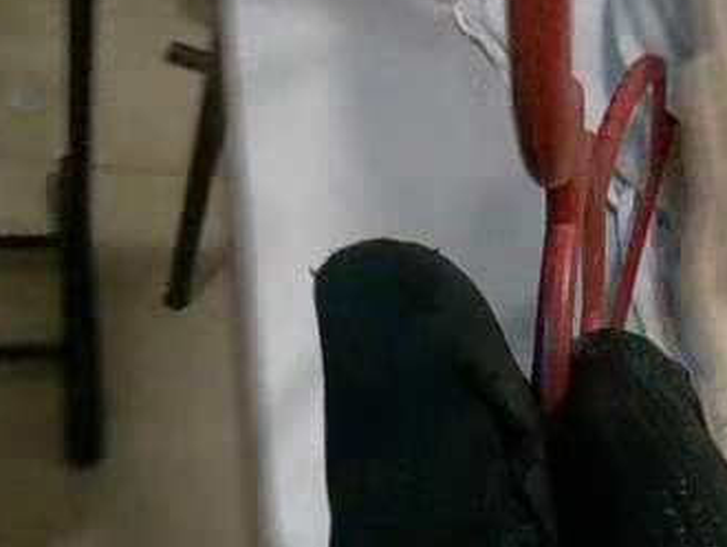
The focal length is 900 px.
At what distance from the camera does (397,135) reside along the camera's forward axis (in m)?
0.276

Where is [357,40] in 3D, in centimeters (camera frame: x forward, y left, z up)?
(29.7, 0.1, 7.6)

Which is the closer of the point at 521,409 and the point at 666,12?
the point at 521,409

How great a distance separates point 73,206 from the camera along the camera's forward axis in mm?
905

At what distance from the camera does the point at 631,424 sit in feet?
0.235

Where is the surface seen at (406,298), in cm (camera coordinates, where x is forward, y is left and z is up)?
(7.9, -0.4, -0.2)

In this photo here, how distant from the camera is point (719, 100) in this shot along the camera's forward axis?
0.211 m

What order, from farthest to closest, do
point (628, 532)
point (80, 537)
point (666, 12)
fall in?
point (80, 537), point (666, 12), point (628, 532)

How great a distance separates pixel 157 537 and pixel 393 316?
2.858 feet

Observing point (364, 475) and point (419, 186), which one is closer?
point (364, 475)

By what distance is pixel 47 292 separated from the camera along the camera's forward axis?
976 mm

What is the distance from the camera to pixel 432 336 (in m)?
0.073

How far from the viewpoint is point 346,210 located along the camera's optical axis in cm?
25.5

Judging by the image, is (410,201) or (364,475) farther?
(410,201)

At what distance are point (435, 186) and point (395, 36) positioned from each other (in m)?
0.066

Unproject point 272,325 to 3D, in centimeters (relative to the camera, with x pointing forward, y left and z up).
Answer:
(22.9, 2.2, -1.3)

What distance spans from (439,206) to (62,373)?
0.741 m

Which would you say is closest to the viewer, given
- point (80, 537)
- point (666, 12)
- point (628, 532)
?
point (628, 532)

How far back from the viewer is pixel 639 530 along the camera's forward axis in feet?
0.205

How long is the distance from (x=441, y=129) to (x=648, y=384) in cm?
21.1

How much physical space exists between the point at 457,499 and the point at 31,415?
923 mm

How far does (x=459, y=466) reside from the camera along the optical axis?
6.3cm
